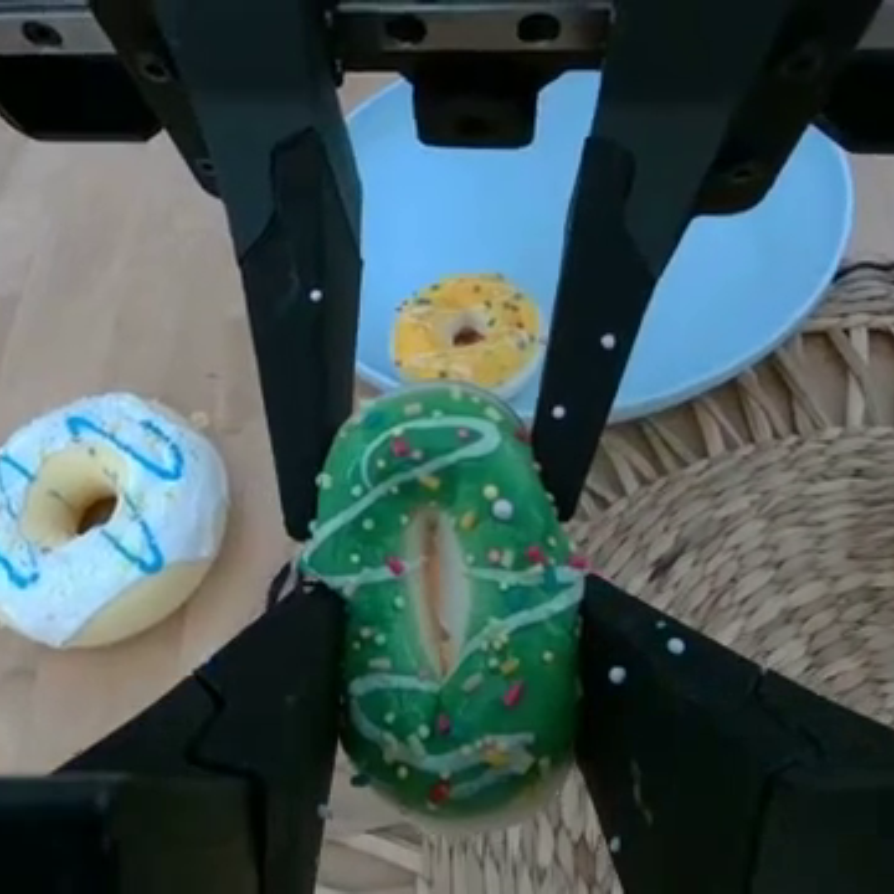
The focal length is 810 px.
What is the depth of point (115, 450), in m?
0.248
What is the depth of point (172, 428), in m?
0.250
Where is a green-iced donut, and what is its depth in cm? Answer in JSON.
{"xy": [440, 545], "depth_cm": 9.3}
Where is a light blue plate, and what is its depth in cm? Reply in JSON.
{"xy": [468, 207], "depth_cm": 28.7}
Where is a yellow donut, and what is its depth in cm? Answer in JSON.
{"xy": [468, 326], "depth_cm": 24.5}
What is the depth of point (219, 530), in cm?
24.6
